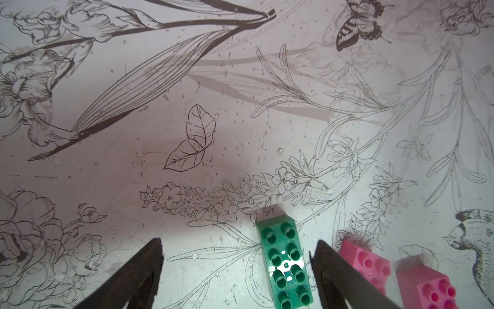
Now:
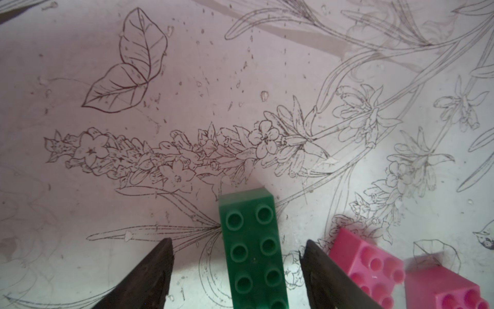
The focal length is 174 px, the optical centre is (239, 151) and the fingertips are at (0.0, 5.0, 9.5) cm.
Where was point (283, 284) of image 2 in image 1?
[307, 283]
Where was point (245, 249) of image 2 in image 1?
[280, 258]
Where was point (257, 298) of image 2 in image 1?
[291, 293]
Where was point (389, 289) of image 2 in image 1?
[382, 282]
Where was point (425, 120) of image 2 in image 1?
[392, 158]
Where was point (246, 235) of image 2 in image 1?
[280, 248]
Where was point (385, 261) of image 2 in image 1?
[375, 261]
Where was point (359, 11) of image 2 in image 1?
[336, 91]
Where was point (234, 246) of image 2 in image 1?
[273, 256]
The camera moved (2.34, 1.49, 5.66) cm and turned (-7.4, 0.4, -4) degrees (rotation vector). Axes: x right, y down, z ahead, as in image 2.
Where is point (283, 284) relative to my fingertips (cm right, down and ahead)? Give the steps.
Same point in image 1: (307, 283)
Lens distortion: small, but non-square pixels can throw off triangulation
Estimated depth ≈ 9.8 cm
Right of the camera ≈ 2.5 cm
Down from the camera ≈ 7.1 cm
From the fingertips = (right, down, depth) - fingertips = (2.5, 7.1, 9.8) - (0.0, 5.0, 9.5) = (2.5, 2.1, 0.3) cm
Is that point where the fingertips would close? no
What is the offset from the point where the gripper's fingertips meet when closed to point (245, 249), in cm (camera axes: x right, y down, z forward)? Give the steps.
Same point in image 1: (280, 258)
Lens distortion: small
Without the rotation = (280, 258) rotated by (7.4, -0.4, 4) degrees = (270, 231)
Shift in x = 270 - 245 = 25 px
Pixels from centre = 270 - 239 = 31 px
Depth = (focal length · move right - pixels from centre · move ahead) / shift = (174 · 2.34 - 31 · 5.66) / 25 = (407.16 - 175.46) / 25 = 231.7 / 25 = 9.3 cm
Right of the camera ≈ 0.3 cm
Down from the camera ≈ 4.9 cm
From the fingertips = (right, down, depth) - fingertips = (0.3, 4.9, 9.3) - (0.0, 5.0, 9.5) = (0.3, -0.1, -0.2) cm
Is that point where the fingertips would close? yes
